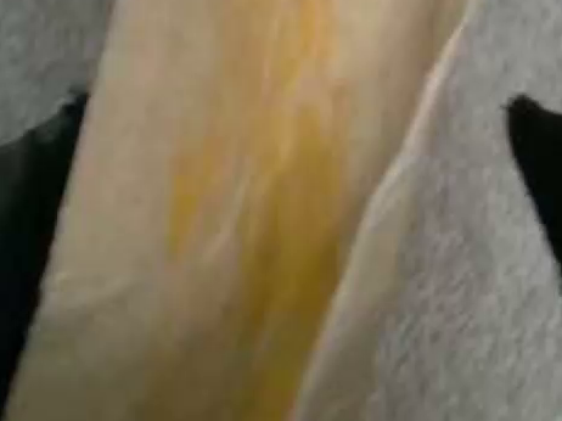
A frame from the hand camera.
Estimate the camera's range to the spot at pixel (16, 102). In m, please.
0.129 m

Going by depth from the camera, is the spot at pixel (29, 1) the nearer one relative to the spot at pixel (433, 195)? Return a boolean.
True

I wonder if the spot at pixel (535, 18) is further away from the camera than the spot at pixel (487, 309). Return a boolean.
True

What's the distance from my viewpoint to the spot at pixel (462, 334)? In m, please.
0.180 m

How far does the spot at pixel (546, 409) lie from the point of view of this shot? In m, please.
0.190 m

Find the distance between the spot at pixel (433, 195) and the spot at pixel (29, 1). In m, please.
0.123 m

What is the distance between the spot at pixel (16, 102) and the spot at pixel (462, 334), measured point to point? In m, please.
0.132 m

